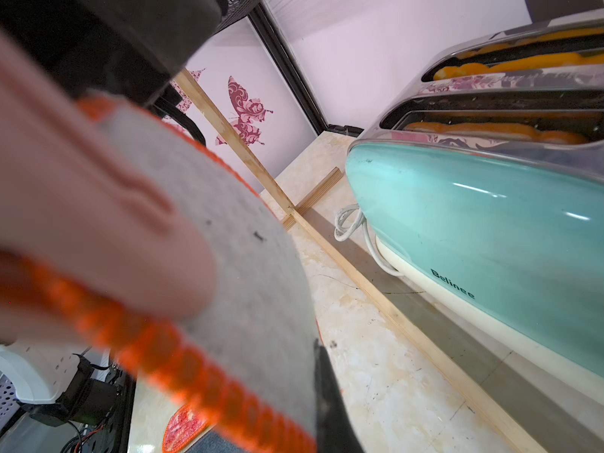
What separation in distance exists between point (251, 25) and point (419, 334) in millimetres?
746

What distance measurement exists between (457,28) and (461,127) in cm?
22.3

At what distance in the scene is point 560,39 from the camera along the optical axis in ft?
0.56

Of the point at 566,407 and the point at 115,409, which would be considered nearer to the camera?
the point at 566,407

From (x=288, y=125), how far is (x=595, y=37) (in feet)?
2.27

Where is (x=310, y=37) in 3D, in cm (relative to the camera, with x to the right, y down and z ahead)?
(2.0, -41.1, 57.7)

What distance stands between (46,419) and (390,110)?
664 mm

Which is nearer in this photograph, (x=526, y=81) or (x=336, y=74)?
(x=526, y=81)

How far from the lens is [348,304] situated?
36.3 cm

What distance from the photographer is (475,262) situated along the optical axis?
189 millimetres

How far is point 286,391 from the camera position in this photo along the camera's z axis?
6.3cm

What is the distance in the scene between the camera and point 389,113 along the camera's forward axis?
0.24 m

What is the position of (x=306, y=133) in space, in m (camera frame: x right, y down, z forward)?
(0.014, -0.281, 0.810)

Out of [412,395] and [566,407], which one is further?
[412,395]

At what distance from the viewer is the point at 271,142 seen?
0.78 metres

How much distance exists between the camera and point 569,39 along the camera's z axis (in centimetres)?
16.8

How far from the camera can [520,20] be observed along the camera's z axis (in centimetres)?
26.4

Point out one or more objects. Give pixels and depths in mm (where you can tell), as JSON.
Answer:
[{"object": "mint-green toaster", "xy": [499, 219], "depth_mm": 144}, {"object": "white cord", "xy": [347, 223]}]
